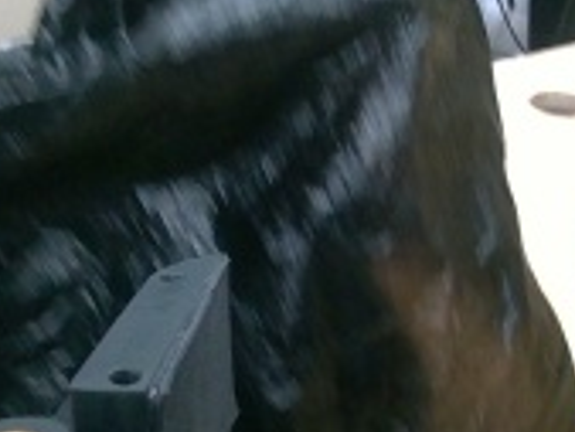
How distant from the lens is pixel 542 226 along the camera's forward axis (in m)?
0.448

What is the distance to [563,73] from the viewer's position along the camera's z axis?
2.076ft

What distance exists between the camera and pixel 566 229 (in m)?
0.444

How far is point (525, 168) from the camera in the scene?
507 mm

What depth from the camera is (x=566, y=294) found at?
39.5 cm

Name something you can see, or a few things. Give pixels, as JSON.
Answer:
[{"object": "bag", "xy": [130, 168]}]

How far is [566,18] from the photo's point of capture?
5.092 ft
